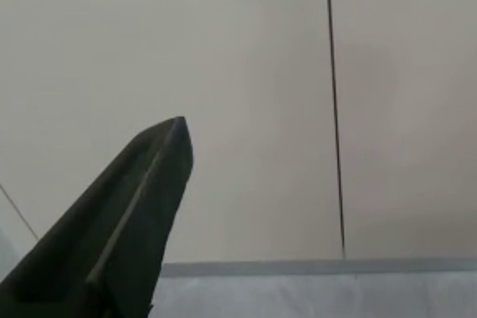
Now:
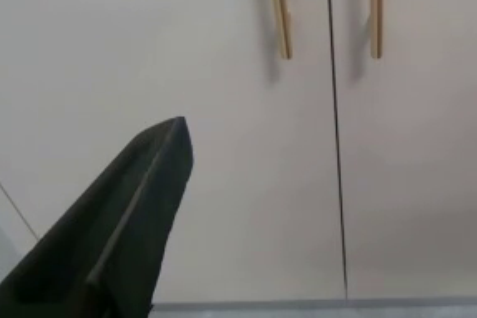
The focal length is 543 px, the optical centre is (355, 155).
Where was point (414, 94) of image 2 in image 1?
[418, 1]
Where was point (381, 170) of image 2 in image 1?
[381, 100]
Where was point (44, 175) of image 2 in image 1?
[1, 107]
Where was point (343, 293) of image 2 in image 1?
[340, 255]
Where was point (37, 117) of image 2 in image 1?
out of view
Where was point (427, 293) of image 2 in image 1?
[432, 253]
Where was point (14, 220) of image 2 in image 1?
out of view
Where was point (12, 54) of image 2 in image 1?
out of view
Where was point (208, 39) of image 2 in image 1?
out of view
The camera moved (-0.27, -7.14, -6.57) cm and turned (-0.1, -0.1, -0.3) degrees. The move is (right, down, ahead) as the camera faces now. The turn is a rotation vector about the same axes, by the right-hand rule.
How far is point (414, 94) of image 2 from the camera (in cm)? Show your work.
Match in image 1: (418, 1)
Lens distortion: small
Corrected for the turn = (418, 1) rotated by (0.1, 0.1, 0.3) degrees = (420, 0)
Disparity in y = 0 − 94 = -94 px
Pixels from centre = 0 − 155 = -155 px
Depth = (focal length × move down − pixels from centre × move ahead) ÷ disparity = (543 × (-7.14) − (-155) × (-6.57)) ÷ (-94) = (-3877.02 − 1018.35) ÷ (-94) = -4895.37 ÷ (-94) = 52.1 cm
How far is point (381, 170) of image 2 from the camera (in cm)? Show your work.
Match in image 1: (381, 100)
Lens distortion: small
Corrected for the turn = (381, 100) rotated by (0.1, 0.1, 0.3) degrees = (382, 99)
Disparity in y = 99 − 170 = -71 px
Pixels from centre = 99 − 155 = -56 px
Depth = (focal length × move down − pixels from centre × move ahead) ÷ disparity = (543 × (-7.14) − (-56) × (-6.57)) ÷ (-71) = (-3877.02 − 367.92) ÷ (-71) = -4244.94 ÷ (-71) = 59.8 cm
